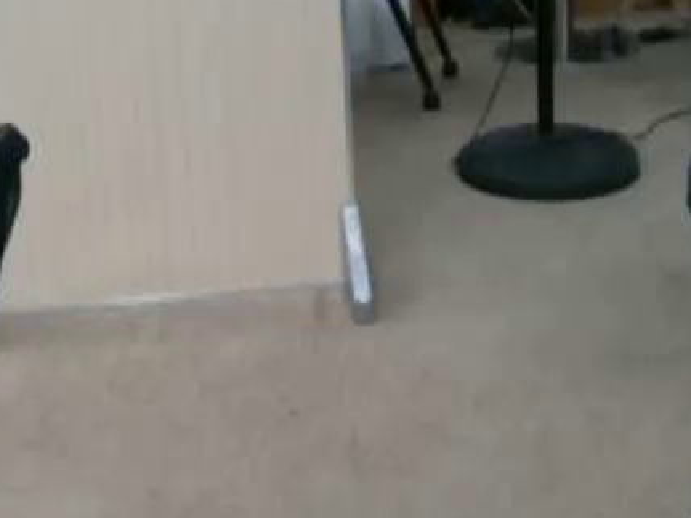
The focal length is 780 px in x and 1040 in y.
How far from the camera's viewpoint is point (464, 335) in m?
1.157

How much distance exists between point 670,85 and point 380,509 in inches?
69.73

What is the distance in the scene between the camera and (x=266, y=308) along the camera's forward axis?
125.5cm

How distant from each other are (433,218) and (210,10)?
55.8 cm

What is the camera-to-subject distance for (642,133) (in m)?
1.883

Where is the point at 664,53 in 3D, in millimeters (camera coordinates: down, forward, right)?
(-517, 2642, 1064)

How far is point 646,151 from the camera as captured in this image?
5.945ft

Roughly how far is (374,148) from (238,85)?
75.8cm

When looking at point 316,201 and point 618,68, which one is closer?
point 316,201

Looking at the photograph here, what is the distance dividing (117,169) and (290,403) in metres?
0.441

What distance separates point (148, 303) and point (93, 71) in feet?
0.989

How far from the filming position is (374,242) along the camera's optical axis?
4.784 feet

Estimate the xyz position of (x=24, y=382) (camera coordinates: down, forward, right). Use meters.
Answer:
(0.133, 1.105, -0.460)

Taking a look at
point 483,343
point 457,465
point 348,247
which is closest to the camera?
point 457,465

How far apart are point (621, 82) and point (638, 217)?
955mm

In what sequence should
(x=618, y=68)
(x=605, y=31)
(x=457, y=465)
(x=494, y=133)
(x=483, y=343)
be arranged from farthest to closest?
1. (x=605, y=31)
2. (x=618, y=68)
3. (x=494, y=133)
4. (x=483, y=343)
5. (x=457, y=465)

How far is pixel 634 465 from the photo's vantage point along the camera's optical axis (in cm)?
89.3

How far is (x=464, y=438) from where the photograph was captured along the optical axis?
94.9cm

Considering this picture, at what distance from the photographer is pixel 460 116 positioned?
84.72 inches

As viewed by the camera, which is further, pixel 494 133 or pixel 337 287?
pixel 494 133

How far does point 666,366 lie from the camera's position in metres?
1.065

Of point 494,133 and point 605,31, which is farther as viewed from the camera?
point 605,31

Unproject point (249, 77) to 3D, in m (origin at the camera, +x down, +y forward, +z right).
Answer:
(-0.216, 1.228, -0.154)
